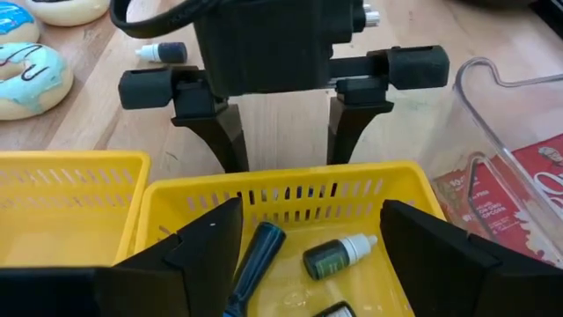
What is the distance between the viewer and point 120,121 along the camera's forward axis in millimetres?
248

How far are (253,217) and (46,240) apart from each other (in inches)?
5.42

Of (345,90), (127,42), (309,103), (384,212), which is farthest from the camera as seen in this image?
(127,42)

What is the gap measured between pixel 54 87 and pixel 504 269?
31.7 cm

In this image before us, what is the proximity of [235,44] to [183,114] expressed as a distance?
7.7 centimetres

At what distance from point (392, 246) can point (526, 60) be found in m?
0.36

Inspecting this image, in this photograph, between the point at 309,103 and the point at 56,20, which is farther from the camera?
the point at 56,20

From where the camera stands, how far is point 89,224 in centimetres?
19.1

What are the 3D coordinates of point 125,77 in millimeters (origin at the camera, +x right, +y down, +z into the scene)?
(-88, -47, 158)

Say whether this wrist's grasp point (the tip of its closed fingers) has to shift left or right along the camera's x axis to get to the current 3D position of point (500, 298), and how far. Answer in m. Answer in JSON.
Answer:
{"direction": "right", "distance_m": 0.031}

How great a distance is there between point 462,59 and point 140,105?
332mm

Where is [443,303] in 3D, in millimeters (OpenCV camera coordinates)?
(40, 36, 70)

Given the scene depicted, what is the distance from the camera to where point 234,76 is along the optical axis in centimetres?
10.8

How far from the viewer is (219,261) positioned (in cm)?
8.0

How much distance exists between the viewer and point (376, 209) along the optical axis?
0.616 ft

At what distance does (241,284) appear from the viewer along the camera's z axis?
16.4 cm

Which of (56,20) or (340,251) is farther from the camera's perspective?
(56,20)

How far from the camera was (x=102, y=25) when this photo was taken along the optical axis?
1.080 feet

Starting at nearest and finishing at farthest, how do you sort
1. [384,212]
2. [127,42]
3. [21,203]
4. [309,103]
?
[384,212]
[21,203]
[309,103]
[127,42]

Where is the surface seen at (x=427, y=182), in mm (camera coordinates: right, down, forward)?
(80, 12, 156)

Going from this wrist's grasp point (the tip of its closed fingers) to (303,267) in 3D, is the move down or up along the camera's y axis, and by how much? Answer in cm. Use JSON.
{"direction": "down", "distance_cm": 4.9}

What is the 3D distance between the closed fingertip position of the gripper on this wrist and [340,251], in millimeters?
74

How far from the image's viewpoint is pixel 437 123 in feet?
0.85

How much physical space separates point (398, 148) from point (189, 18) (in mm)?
198

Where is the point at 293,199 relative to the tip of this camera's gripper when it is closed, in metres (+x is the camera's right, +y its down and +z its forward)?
(-0.004, 0.005, 0.063)

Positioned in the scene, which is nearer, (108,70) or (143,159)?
(143,159)

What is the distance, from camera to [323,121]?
255 mm
